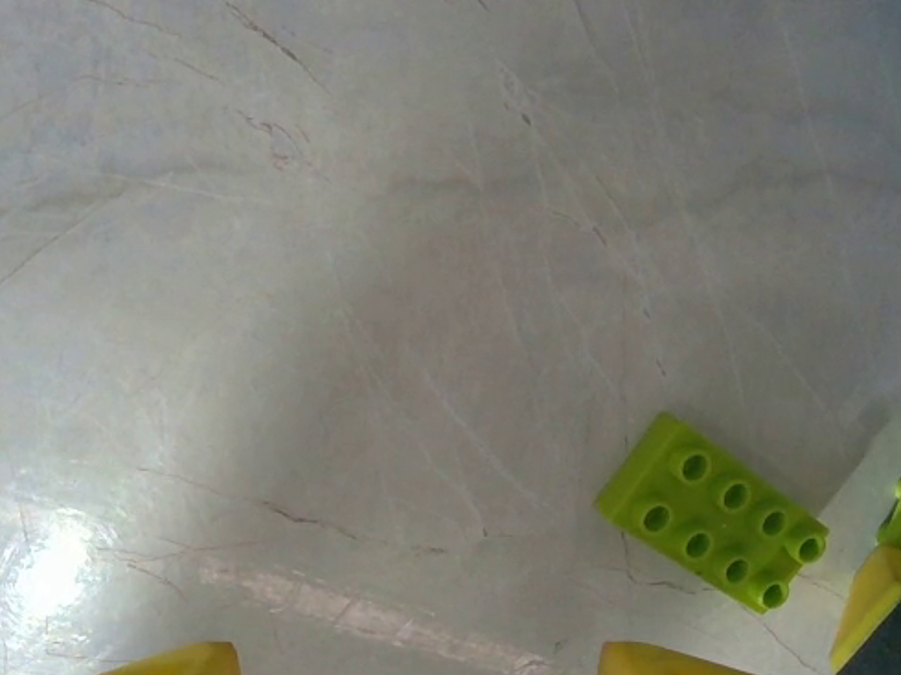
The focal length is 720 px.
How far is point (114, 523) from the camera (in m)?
0.166
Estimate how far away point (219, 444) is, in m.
0.166
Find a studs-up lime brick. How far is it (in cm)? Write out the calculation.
Location: (683, 493)
Edge pixels: (683, 564), (747, 470)
Span in pixels = √((747 - 683)² + (564 - 470)²) = 114 px
Real span ≈ 3.0 cm
Distance from the camera = focal length · real span / span in pixels = 720 · 3.0 / 114 = 18.9 cm
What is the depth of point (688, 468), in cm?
18.4
